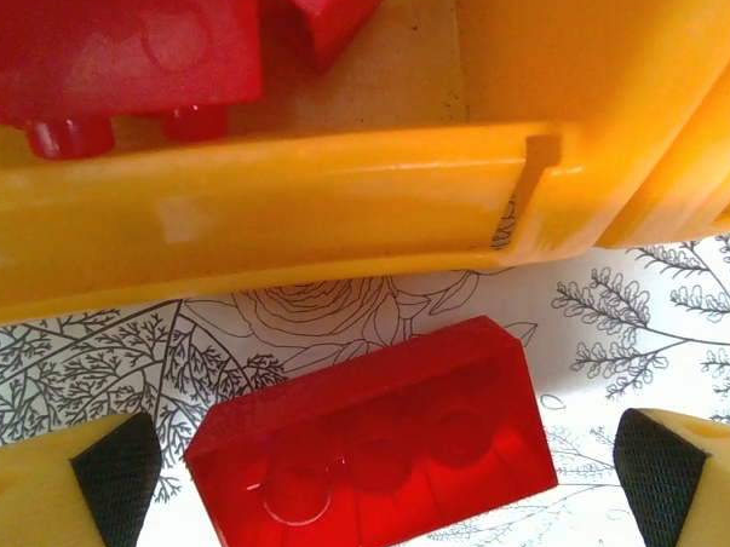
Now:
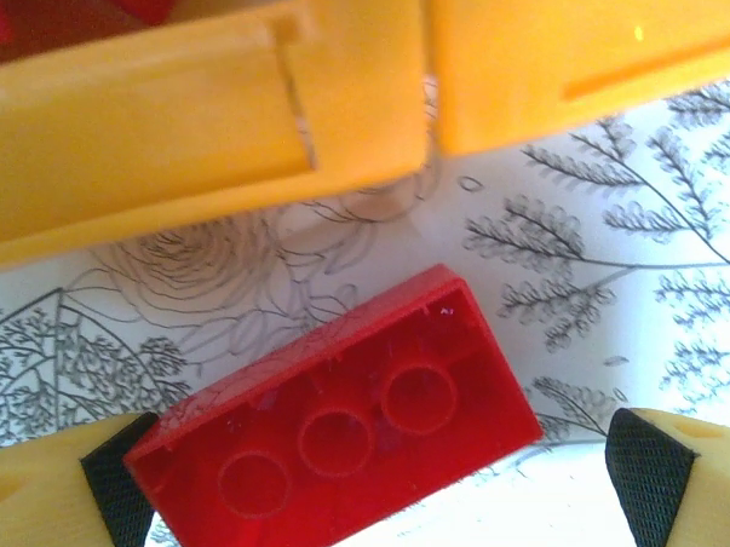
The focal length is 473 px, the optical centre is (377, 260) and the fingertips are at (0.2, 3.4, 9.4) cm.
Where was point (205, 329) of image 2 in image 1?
[310, 352]
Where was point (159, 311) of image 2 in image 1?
[270, 330]
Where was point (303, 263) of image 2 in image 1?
[411, 302]
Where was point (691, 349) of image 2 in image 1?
[723, 415]
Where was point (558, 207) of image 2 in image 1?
[635, 281]
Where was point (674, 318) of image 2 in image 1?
[713, 387]
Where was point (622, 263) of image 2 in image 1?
[679, 335]
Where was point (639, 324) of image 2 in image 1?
[684, 389]
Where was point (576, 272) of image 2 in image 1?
[640, 339]
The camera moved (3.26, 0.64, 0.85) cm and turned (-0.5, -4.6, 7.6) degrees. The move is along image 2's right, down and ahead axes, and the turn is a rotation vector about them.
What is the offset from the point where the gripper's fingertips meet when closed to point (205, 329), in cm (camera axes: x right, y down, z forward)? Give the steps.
Match in image 1: (310, 352)
Lens distortion: small
Corrected for the turn = (310, 352) rotated by (0.5, 4.6, -7.6) degrees = (361, 353)
Shift in x = 361 − 205 = 156 px
Pixels from centre = 361 − 377 = -16 px
Depth = (focal length × move right − pixels from centre × move ahead) ÷ shift = (473 × 3.26 − (-16) × 0.85) ÷ 156 = (1541.98 − (-13.6)) ÷ 156 = 1555.58 ÷ 156 = 10.0 cm
Right of the camera = (x − centre x) × depth ÷ focal length = (205 − 377) × 10.0 ÷ 473 = -3.6 cm
Down from the camera = (y − centre y) × depth ÷ focal length = (329 − 260) × 10.0 ÷ 473 = 1.5 cm
Offset = (right, down, depth) − fingertips = (-3.6, 1.5, 10.0) − (0.2, 3.4, 9.4) = (-3.8, -1.9, 0.6) cm
Between the fingers? maybe
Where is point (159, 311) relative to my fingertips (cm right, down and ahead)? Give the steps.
Match in image 1: (270, 330)
Lens distortion: small
Corrected for the turn = (270, 330) rotated by (0.5, 4.6, -7.6) degrees = (319, 336)
Shift in x = 319 − 159 = 160 px
Pixels from centre = 319 − 377 = -58 px
Depth = (focal length × move right − pixels from centre × move ahead) ÷ shift = (473 × 3.26 − (-58) × 0.85) ÷ 160 = (1541.98 − (-49.3)) ÷ 160 = 1591.28 ÷ 160 = 9.9 cm
Right of the camera = (x − centre x) × depth ÷ focal length = (159 − 377) × 9.9 ÷ 473 = -4.6 cm
Down from the camera = (y − centre y) × depth ÷ focal length = (311 − 260) × 9.9 ÷ 473 = 1.1 cm
Offset = (right, down, depth) − fingertips = (-4.6, 1.1, 9.9) − (0.2, 3.4, 9.4) = (-4.8, -2.3, 0.5) cm
Between the fingers? no
